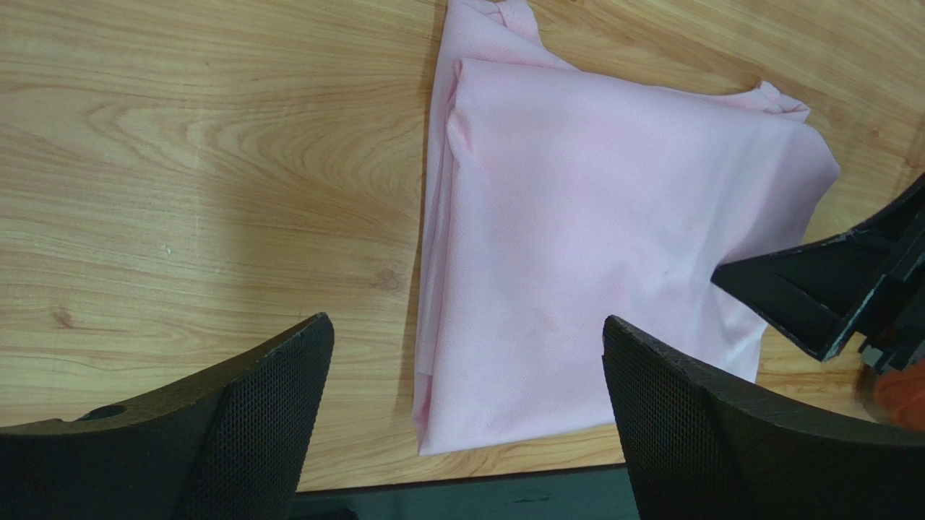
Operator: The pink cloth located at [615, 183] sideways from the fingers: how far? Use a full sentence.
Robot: Laterally, the pink cloth located at [615, 183] lies away from the gripper tips by 0.077 m right.
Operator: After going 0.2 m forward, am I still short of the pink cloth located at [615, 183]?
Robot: no
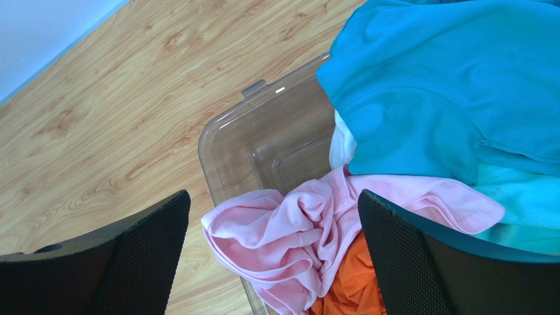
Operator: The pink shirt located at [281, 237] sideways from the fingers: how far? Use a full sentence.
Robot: Laterally, the pink shirt located at [281, 237] lies away from the gripper tips by 0.005 m right.
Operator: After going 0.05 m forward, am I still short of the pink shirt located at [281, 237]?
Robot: no
